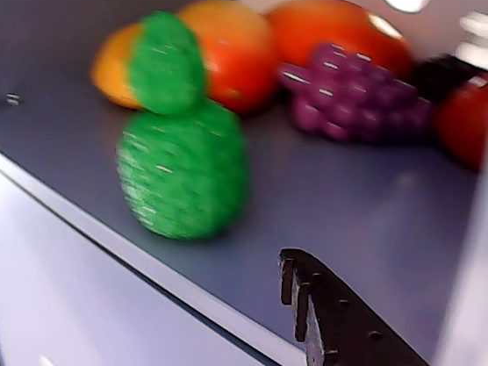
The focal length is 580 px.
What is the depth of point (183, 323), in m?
0.200
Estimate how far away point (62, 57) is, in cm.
33.9
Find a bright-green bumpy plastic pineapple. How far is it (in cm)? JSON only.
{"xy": [183, 166], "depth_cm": 17.9}
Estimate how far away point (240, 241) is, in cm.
20.7
